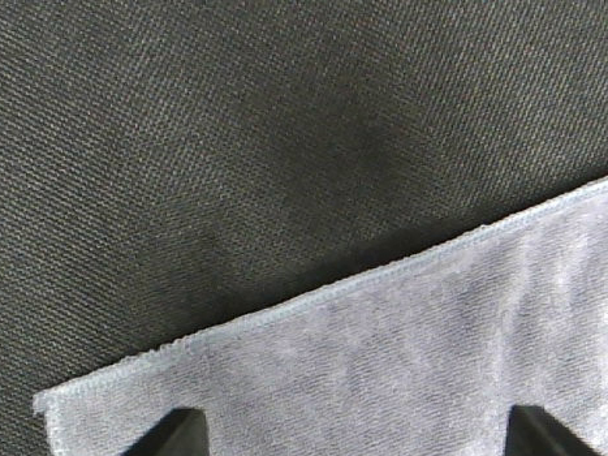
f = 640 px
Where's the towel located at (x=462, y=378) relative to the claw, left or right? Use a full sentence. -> Measured against the claw, the towel located at (x=462, y=378) lies right.
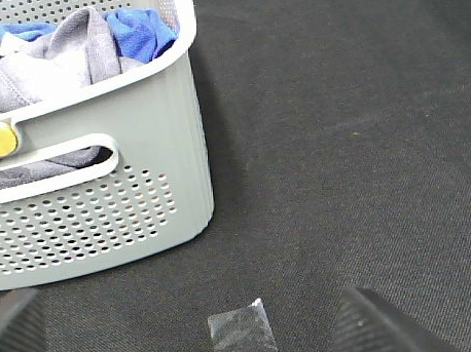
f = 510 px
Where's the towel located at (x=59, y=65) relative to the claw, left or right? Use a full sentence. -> Measured against the claw, the towel located at (x=59, y=65) lies left.
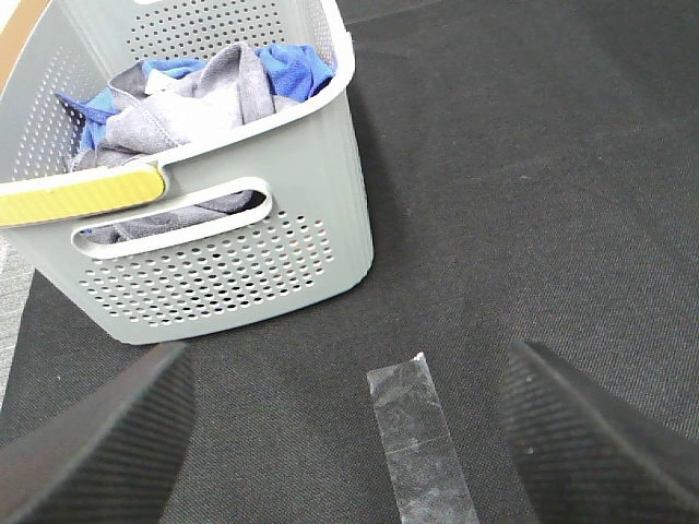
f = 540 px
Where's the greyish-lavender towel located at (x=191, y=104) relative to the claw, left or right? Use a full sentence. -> Measured against the claw, the greyish-lavender towel lies left.
